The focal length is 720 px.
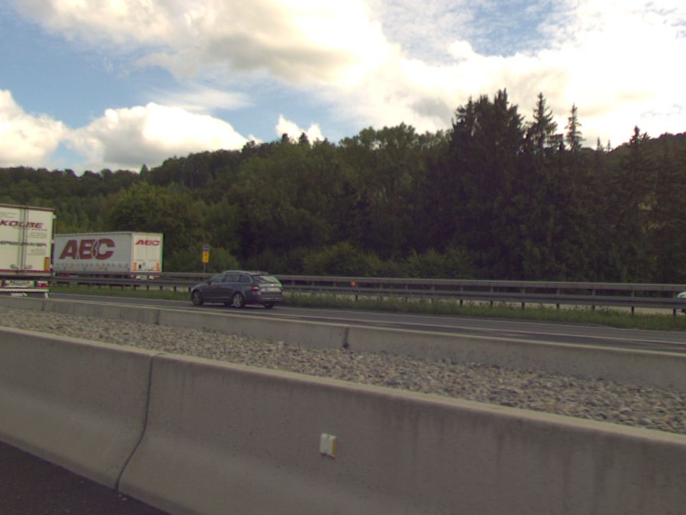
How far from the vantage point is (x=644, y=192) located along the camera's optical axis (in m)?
70.4

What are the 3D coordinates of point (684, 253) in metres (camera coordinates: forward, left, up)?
(68.65, -33.63, 0.36)

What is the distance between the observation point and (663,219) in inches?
2681

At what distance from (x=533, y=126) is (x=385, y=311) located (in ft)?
147

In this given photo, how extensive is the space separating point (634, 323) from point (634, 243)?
49.9 metres

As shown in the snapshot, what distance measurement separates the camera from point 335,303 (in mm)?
30008

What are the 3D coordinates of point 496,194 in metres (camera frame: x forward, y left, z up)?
(67.53, -14.66, 5.80)

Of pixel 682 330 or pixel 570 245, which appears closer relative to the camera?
pixel 682 330

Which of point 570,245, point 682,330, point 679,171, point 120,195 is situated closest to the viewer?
point 682,330

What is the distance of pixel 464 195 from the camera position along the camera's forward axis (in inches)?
2946

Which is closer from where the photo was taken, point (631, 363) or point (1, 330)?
point (1, 330)

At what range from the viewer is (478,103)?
77332 mm

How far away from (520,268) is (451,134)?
58.8 feet

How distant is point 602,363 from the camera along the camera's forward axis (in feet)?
38.6

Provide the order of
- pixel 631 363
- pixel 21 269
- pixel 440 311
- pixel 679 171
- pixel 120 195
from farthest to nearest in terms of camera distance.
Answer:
pixel 120 195
pixel 679 171
pixel 21 269
pixel 440 311
pixel 631 363

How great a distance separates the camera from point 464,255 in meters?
74.0

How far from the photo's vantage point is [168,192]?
7813 centimetres

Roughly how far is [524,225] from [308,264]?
2289 centimetres

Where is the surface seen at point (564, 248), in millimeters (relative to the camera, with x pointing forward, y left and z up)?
(65237, -20457, 826)

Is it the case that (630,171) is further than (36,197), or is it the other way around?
(630,171)

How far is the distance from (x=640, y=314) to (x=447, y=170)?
53252mm

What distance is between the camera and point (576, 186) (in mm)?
69079

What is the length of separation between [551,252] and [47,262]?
4715 cm
